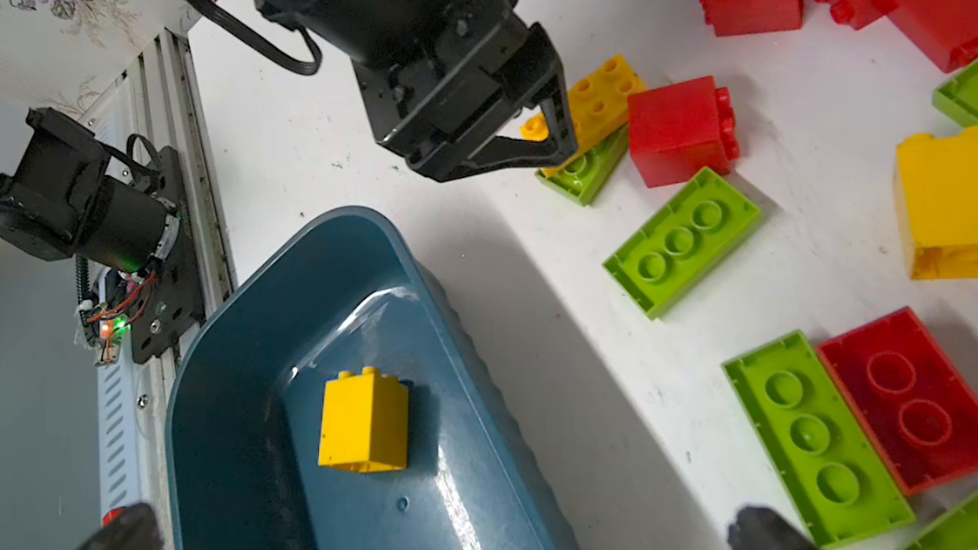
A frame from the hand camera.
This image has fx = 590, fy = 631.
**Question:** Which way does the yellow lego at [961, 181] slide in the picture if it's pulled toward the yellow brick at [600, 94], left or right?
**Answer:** left

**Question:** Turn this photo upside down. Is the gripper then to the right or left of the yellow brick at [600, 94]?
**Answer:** right

